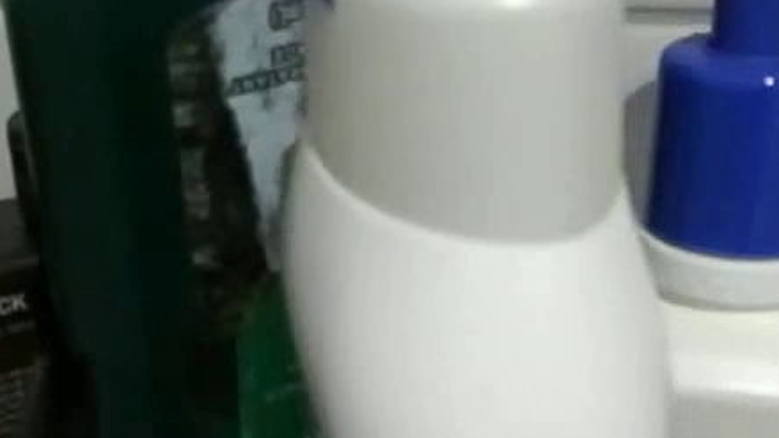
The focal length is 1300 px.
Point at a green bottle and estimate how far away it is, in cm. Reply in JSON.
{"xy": [158, 41], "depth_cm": 19.4}
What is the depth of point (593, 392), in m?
0.122
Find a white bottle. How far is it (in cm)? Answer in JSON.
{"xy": [472, 307], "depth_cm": 12.3}
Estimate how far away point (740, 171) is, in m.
0.207
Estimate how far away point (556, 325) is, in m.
0.121
